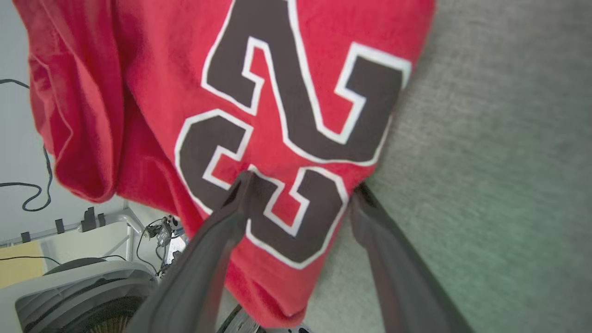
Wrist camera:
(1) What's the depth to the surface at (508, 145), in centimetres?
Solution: 6.8 cm.
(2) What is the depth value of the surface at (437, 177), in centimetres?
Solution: 8.1 cm.
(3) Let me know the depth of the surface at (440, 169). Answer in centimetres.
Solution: 8.0 cm.
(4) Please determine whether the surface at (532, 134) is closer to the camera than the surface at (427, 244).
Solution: Yes.
